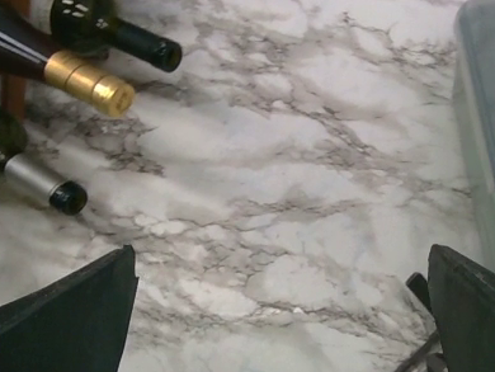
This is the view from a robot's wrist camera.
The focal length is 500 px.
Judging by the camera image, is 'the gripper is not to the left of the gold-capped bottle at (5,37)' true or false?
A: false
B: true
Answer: B
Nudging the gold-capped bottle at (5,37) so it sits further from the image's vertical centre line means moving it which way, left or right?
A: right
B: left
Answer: B
